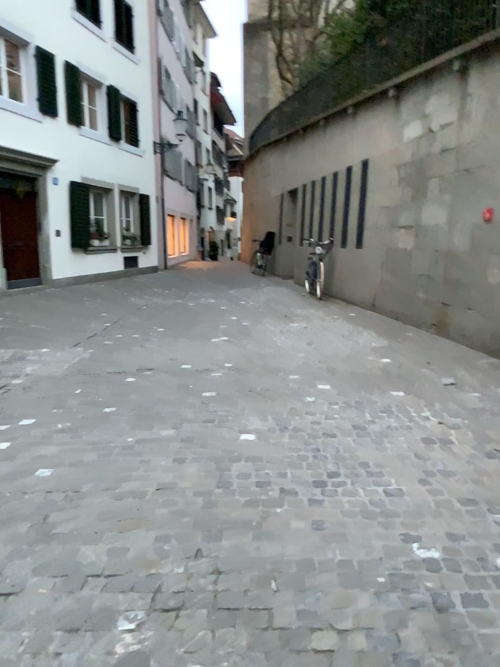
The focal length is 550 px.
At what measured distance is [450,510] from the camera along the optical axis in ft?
8.08

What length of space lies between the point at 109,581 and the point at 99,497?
70cm

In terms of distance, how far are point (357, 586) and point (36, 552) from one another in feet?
4.30

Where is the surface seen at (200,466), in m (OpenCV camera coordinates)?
(-0.27, 0.78, 3.04)

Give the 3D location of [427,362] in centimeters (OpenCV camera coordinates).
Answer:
(159, 32, 490)

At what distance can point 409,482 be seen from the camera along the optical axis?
2.75 m

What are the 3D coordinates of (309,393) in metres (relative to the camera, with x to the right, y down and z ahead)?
(0.47, 0.52, 4.23)

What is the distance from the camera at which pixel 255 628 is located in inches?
70.6

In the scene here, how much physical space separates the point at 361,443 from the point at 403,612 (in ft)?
4.80

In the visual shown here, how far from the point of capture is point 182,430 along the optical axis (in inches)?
141

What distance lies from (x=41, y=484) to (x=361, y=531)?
1.68 m

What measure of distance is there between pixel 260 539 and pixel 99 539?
0.69 meters

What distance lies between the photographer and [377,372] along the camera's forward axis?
4.67 metres

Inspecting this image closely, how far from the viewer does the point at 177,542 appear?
2.31 m

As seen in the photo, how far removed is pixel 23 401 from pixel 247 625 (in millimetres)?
3105

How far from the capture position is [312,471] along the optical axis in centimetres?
292

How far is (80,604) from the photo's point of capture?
6.38 ft

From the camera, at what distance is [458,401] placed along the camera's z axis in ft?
12.7
